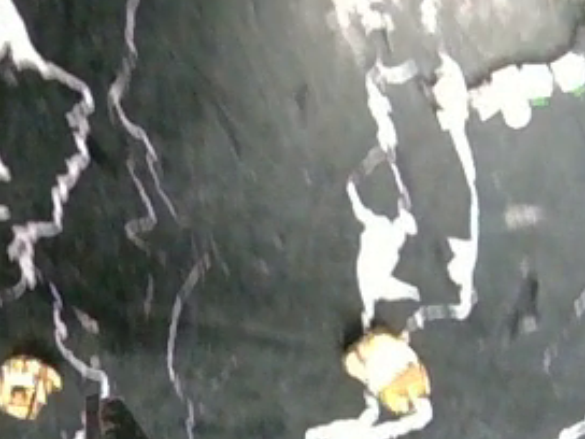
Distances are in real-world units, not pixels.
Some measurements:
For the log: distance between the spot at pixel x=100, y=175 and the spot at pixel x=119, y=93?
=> 14 millimetres
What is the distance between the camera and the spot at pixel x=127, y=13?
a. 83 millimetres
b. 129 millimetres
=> b
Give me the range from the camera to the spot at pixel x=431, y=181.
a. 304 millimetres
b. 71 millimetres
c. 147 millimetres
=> c
